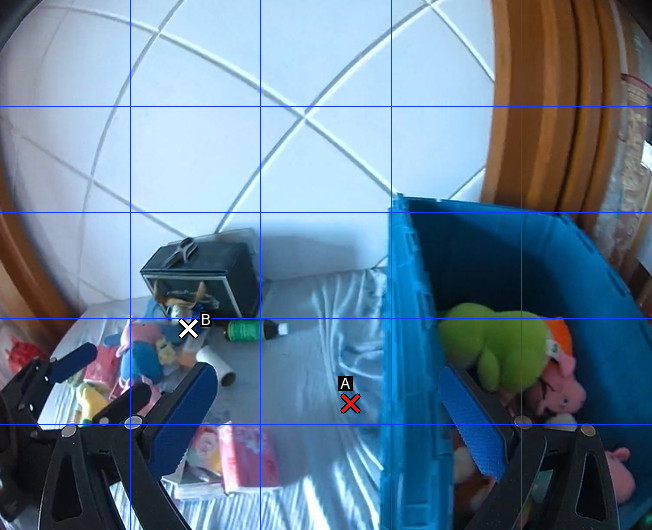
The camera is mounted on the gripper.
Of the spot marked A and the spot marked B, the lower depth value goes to the spot marked A.
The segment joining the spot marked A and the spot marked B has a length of 41.2 cm.
